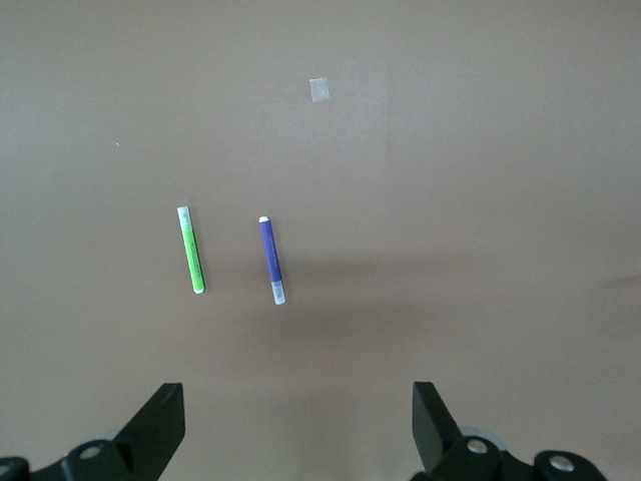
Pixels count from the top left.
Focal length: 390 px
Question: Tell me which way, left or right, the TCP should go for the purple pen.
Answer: I'm going with left.

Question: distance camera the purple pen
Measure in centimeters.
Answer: It's about 57.9 cm away.

